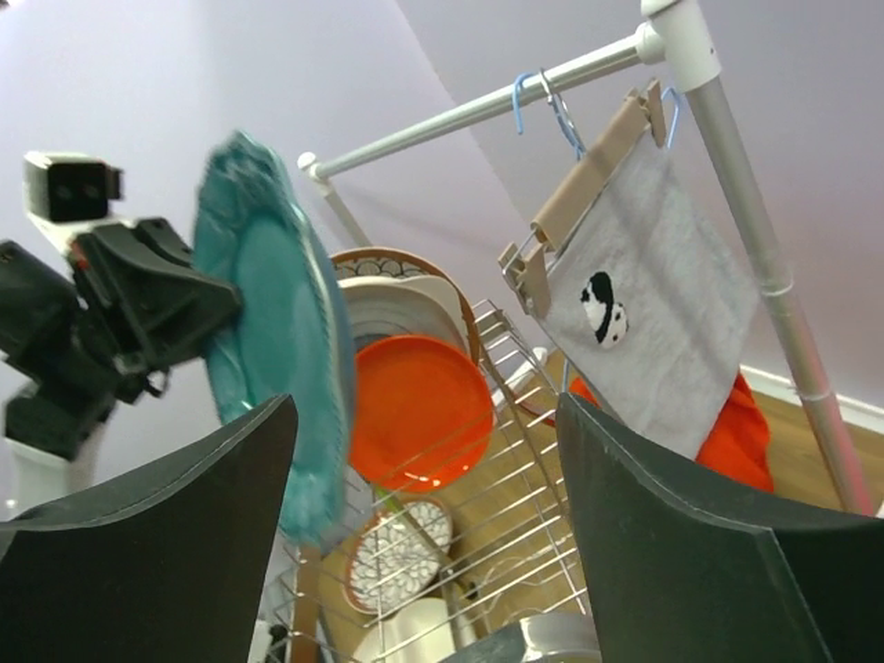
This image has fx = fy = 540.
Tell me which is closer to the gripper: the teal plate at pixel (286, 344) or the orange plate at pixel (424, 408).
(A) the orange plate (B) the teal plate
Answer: B
